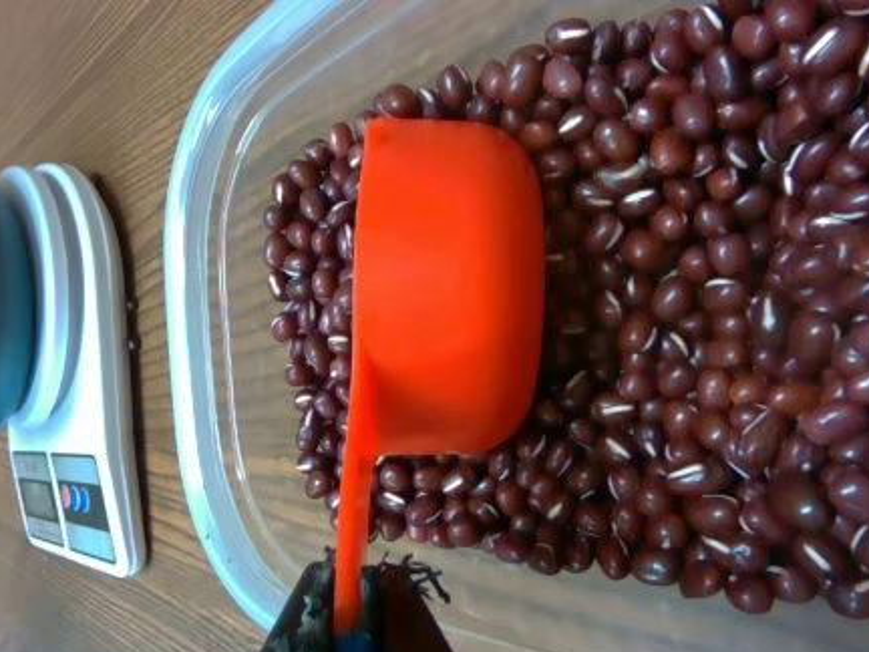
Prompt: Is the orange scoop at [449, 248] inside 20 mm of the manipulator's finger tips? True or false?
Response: False

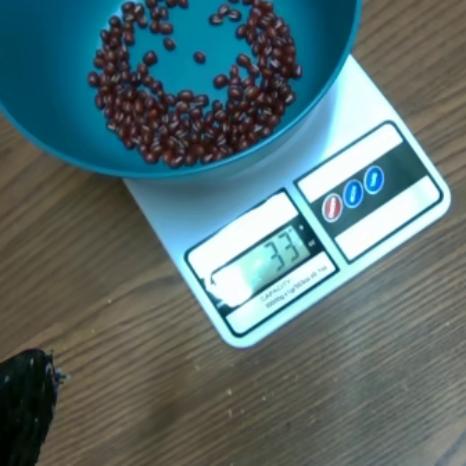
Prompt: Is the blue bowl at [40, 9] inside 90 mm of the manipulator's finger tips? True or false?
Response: False

